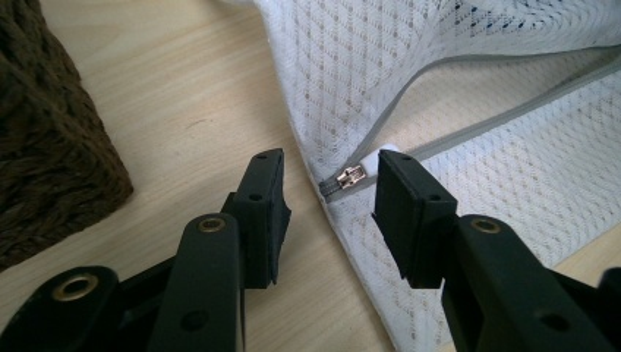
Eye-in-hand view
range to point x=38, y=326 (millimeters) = 48
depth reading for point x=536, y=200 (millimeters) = 157
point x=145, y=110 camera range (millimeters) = 135
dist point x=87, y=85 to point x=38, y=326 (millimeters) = 117
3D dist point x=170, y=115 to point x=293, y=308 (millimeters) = 95
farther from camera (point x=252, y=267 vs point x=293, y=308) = point x=293, y=308
